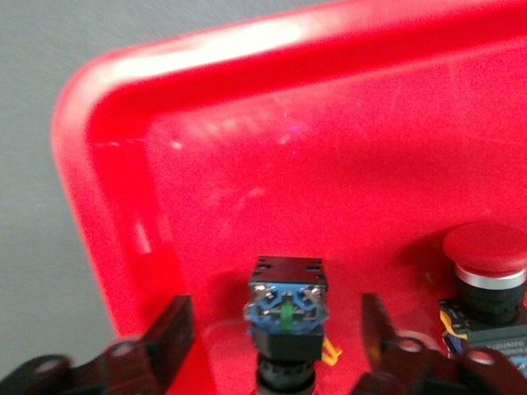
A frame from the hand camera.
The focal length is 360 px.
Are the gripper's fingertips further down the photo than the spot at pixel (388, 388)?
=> no
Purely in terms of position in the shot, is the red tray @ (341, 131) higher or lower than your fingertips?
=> higher
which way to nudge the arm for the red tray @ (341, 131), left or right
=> right
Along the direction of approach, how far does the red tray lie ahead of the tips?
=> roughly 0.011m
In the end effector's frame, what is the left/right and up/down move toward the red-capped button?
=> 0.093m to the right; 0.036m up
